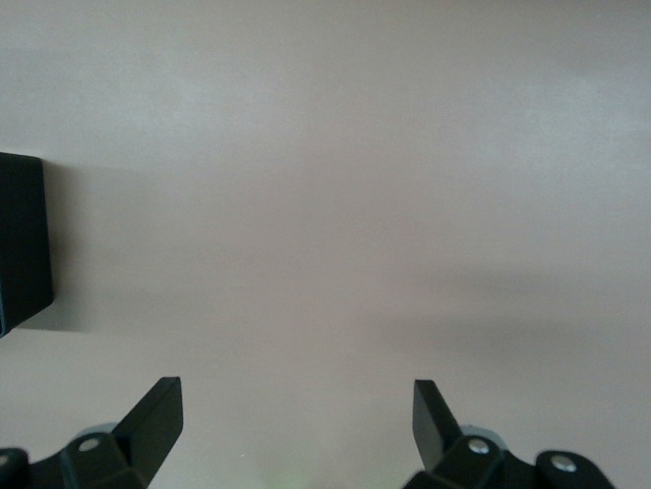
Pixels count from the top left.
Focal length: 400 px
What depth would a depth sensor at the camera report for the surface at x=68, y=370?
around 0.612 metres
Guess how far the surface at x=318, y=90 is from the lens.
around 0.526 metres
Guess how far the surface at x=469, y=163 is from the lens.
around 0.541 metres
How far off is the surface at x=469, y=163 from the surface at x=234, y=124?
around 0.327 metres
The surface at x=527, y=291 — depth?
around 0.574 metres
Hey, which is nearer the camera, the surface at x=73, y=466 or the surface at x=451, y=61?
the surface at x=73, y=466
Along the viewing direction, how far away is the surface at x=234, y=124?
around 0.538 metres
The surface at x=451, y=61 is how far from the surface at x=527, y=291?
around 0.341 metres
